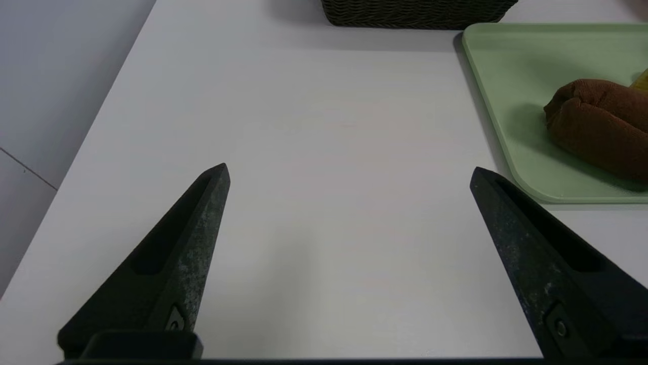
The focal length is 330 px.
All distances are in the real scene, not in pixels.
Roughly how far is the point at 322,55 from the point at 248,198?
0.218 metres

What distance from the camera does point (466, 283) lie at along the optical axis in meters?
0.257

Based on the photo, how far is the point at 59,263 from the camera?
0.263 m

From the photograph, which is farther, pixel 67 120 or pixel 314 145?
pixel 67 120

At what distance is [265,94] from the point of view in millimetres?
371

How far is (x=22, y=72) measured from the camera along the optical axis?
303 millimetres

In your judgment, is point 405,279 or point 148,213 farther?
point 148,213

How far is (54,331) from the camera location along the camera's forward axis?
236 millimetres

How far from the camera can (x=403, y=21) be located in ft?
1.406

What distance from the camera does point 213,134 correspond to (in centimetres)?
33.8

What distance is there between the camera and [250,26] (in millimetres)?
442

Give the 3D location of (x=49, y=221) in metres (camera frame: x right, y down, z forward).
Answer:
(-0.241, 0.033, 0.284)

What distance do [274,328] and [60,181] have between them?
0.288 metres

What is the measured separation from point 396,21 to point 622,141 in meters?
0.285

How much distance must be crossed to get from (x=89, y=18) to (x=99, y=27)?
0.054 ft

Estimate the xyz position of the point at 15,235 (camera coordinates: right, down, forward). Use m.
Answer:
(-0.286, 0.047, 0.301)

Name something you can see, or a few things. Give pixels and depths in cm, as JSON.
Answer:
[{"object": "towel", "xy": [602, 124], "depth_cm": 27.1}]

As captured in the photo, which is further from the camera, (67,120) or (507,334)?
(67,120)
